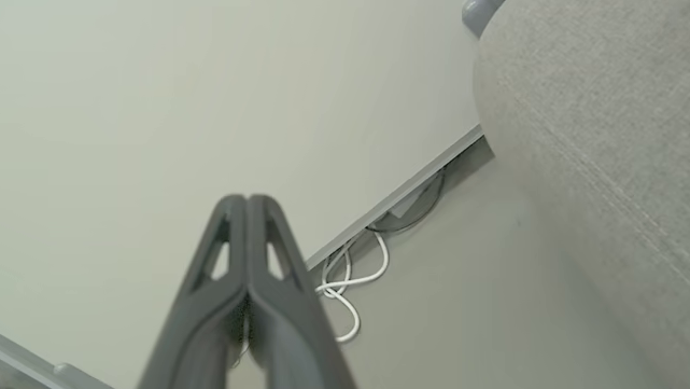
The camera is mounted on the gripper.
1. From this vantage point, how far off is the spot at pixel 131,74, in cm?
approx. 69.7 cm
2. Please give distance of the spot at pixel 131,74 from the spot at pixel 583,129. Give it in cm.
approx. 58.9 cm
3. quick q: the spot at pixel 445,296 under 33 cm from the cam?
nope
